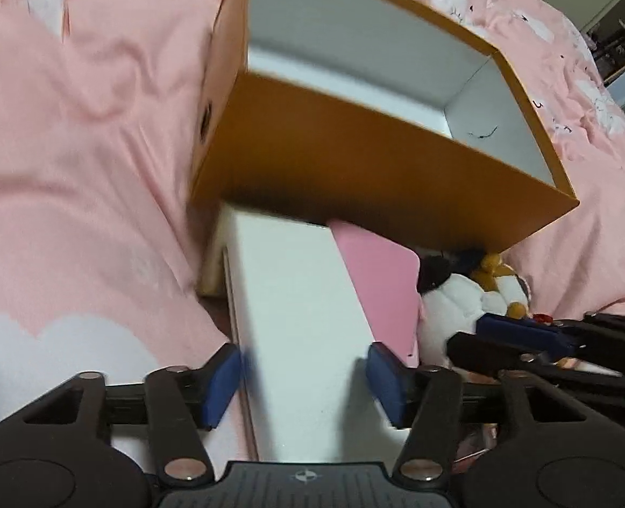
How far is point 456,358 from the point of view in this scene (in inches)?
7.83

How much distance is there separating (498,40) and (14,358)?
33.58 inches

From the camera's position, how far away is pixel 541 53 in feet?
2.458

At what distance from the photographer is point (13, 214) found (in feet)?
0.442

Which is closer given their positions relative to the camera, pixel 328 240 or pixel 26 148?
pixel 26 148

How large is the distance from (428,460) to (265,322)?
4.55 inches

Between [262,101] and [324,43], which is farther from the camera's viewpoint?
[324,43]

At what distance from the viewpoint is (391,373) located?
0.117 meters

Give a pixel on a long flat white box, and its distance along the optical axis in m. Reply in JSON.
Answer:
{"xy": [297, 317], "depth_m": 0.177}

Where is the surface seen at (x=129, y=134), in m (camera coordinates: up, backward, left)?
(0.085, -0.254, 0.129)

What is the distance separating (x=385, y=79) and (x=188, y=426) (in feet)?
1.463

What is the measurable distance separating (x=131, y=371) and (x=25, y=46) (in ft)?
0.843

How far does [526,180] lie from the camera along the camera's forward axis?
0.863ft

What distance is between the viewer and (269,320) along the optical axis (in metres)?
0.172

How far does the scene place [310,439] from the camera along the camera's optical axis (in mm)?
132

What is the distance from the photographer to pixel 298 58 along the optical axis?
390 mm

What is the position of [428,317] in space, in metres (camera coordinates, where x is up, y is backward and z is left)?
(-0.045, -0.277, -0.083)

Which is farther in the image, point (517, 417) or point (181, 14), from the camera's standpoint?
point (181, 14)
